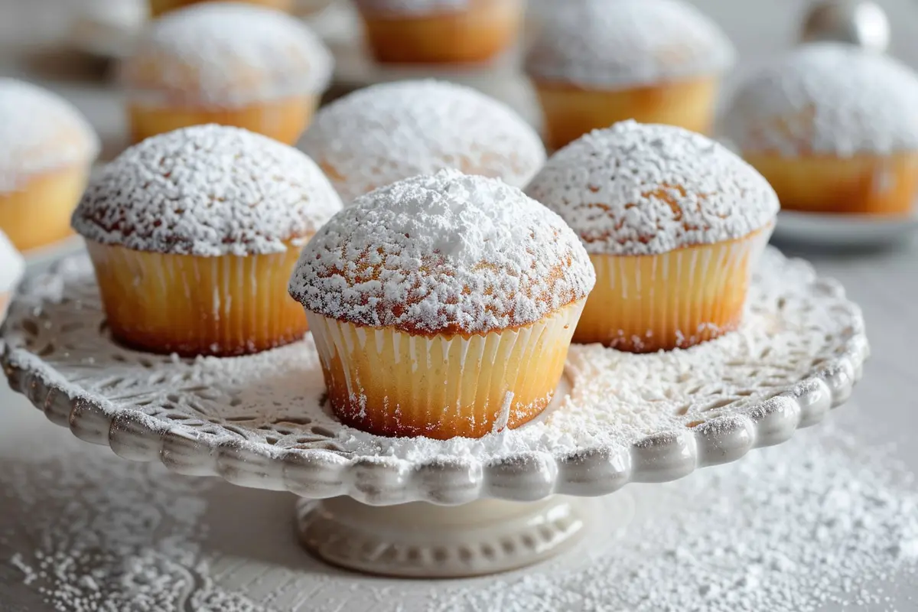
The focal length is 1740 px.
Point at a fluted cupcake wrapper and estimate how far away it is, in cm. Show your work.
Position in the image: (441, 374)
Opposite edges: (326, 380), (563, 369)
Apparent size = sqrt((563 - 326)**2 + (380 - 369)**2) = 237 px
Real size ~ 5.8 cm
Distance from the camera = focal length * real size / apparent size = 1740 * 5.8 / 237 = 42.6 cm
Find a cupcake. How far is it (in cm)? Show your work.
Position in the image: (441, 304)
Opposite edges: (312, 335), (593, 275)
Apparent size = sqrt((593 - 312)**2 + (335 - 275)**2) = 287 px
Real size ~ 6.9 cm
Distance from the camera = focal length * real size / apparent size = 1740 * 6.9 / 287 = 41.8 cm
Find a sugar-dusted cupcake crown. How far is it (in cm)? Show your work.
Position in the image: (441, 258)
Opposite edges: (298, 263), (584, 255)
Apparent size = sqrt((584 - 298)**2 + (263 - 255)**2) = 286 px
Real size ~ 6.9 cm
Distance from the camera = focal length * real size / apparent size = 1740 * 6.9 / 286 = 42.0 cm
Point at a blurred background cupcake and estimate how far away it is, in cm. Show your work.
Position in the image: (659, 232)
Opposite edges: (610, 128), (711, 339)
Apparent size = sqrt((711 - 610)**2 + (339 - 128)**2) = 234 px
Real size ~ 6.3 cm
Distance from the camera = focal length * real size / apparent size = 1740 * 6.3 / 234 = 46.8 cm
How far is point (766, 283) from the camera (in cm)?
51.7
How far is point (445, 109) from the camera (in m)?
0.549
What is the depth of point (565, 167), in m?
0.477
